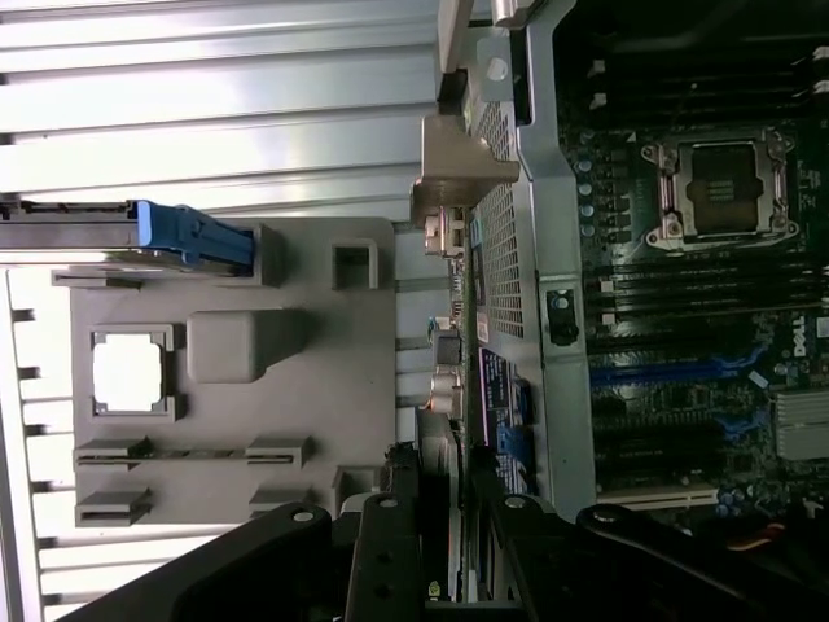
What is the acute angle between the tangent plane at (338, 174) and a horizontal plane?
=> approximately 0°
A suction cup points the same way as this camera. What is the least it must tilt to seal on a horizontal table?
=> approximately 1°
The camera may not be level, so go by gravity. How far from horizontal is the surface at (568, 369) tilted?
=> approximately 1°
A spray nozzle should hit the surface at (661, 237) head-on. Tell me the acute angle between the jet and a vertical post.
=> approximately 4°
